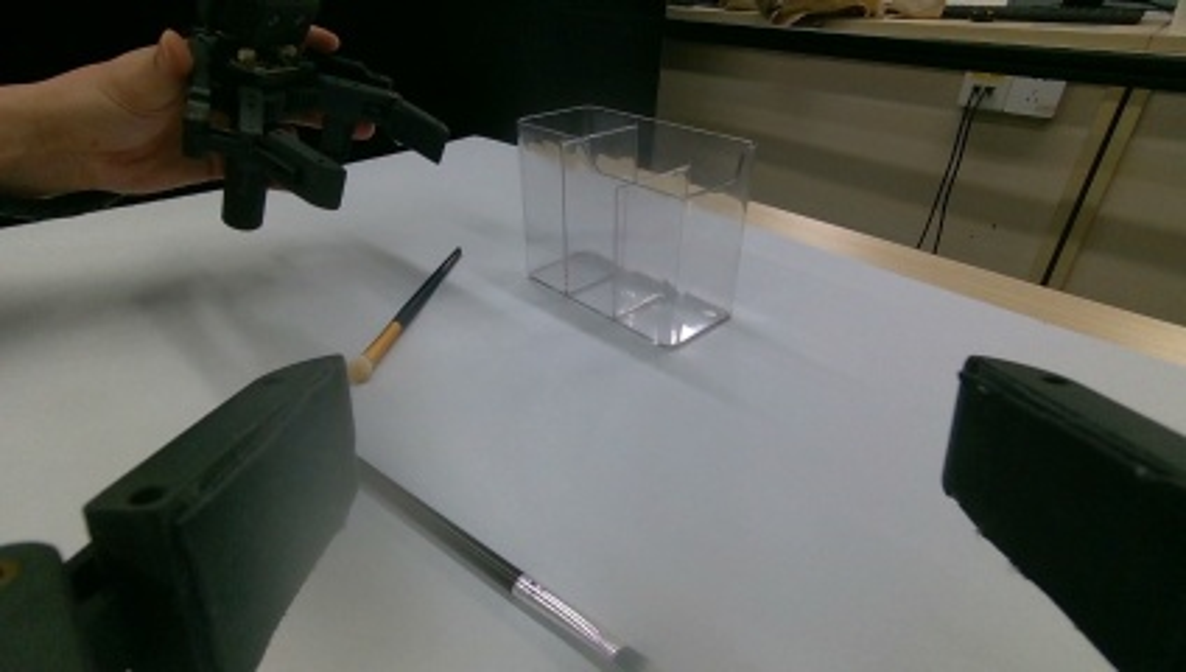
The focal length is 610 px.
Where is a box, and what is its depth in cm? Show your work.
Location: (611, 247)
Edges: (608, 314), (641, 118)
Size in pixels = √((641 - 608)² + (314 - 118)²) = 199 px
Real size ≈ 11.6 cm
Distance = focal length × real size / size in pixels = 610 × 11.6 / 199 = 35.6 cm
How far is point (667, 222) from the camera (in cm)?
28.8
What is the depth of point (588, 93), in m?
1.310
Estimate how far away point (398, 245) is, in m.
0.449
